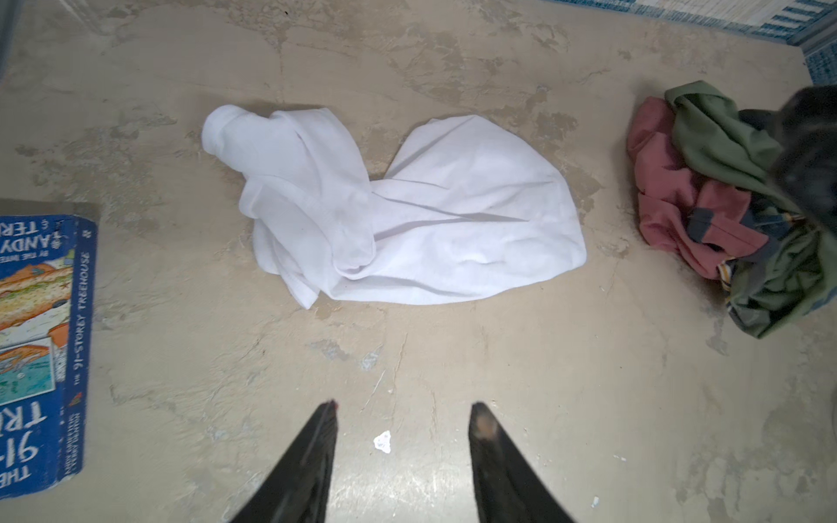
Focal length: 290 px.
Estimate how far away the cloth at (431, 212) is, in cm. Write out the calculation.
Real span ≈ 36.0 cm
Edge pixels: (239, 205), (577, 218)
Span in pixels = √((577 − 239)² + (218 − 205)²) = 338 px
Distance from the camera = focal length × real span / span in pixels = 290 × 36.0 / 338 = 30.9 cm
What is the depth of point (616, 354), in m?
0.34
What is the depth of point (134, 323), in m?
0.26
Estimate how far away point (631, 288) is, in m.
0.36
